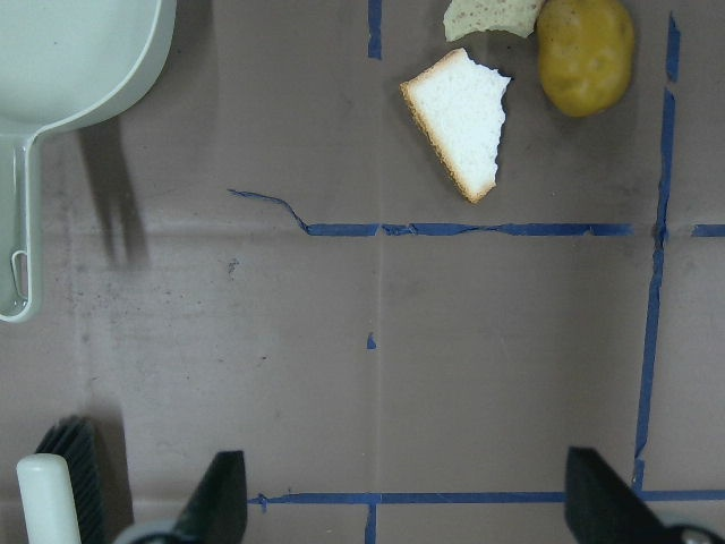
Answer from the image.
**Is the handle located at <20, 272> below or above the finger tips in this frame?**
Above

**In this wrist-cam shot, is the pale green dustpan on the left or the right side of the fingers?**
Left

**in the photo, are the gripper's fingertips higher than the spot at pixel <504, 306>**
No

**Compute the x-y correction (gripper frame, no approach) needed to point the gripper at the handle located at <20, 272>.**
Left: 257 millimetres and up: 33 millimetres

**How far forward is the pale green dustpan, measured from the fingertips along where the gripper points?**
272 millimetres

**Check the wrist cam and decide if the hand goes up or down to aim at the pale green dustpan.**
Up

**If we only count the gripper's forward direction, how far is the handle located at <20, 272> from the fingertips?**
217 millimetres

